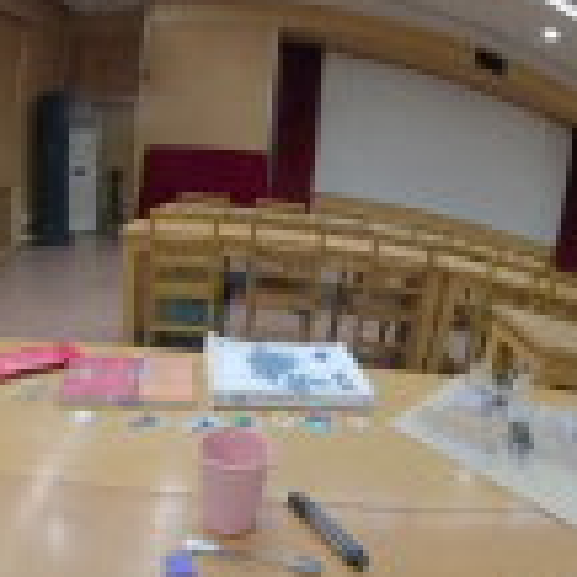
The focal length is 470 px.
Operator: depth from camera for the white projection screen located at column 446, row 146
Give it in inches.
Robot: Roughly 249.6 in.
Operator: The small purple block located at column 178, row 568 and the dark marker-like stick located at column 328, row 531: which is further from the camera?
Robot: My answer is the dark marker-like stick.
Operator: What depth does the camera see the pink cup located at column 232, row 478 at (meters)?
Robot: The depth is 0.434 m.
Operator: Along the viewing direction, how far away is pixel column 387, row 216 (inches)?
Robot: Depth: 260.9 in.
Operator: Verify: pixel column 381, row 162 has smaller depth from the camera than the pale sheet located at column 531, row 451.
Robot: No
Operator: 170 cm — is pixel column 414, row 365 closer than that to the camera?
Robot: No
